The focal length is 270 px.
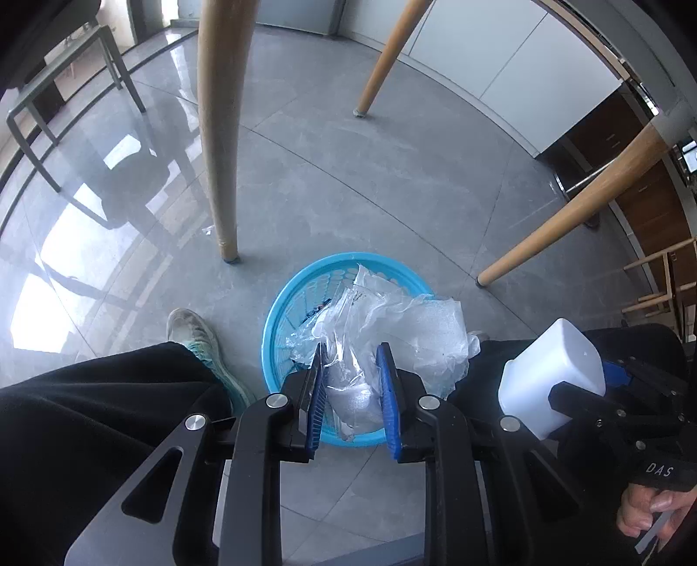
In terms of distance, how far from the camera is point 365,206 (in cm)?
68.4

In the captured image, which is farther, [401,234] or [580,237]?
[580,237]

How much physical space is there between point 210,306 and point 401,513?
716 mm

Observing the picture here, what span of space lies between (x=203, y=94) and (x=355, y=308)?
22.9cm

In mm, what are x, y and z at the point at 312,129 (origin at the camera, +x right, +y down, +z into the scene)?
(-123, -488, 713)

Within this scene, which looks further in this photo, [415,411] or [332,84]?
[332,84]

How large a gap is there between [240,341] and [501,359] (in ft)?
1.743

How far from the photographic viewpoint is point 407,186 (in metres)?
0.732

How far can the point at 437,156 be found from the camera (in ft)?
2.607

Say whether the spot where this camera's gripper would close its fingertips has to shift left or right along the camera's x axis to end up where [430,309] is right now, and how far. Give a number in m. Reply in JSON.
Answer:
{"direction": "right", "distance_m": 0.042}

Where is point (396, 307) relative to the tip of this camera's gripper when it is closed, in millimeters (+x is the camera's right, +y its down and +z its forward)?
(23, -25, 9)

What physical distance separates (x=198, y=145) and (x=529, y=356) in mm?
885

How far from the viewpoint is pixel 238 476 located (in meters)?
0.049

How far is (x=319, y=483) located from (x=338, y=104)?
111.6 cm

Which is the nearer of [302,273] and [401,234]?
[302,273]

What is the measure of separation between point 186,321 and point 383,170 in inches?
25.56

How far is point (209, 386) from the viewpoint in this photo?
1.170ft

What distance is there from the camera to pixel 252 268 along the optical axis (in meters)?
0.582

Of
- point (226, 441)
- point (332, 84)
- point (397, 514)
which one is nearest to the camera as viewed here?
point (226, 441)

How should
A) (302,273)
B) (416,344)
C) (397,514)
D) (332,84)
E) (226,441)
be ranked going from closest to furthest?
(226,441) < (416,344) < (302,273) < (397,514) < (332,84)

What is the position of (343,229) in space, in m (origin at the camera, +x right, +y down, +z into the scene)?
(-0.021, -0.145, 0.655)

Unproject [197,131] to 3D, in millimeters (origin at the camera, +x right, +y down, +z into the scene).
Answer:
(-484, -490, 630)

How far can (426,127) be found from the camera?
82.4cm

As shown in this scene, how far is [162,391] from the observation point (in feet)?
0.793

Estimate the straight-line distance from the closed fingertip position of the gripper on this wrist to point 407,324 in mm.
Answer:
33

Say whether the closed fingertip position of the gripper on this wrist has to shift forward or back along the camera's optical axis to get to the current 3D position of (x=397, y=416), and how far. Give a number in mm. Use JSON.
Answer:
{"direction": "back", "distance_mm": 55}

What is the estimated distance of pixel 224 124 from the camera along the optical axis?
20.8 cm
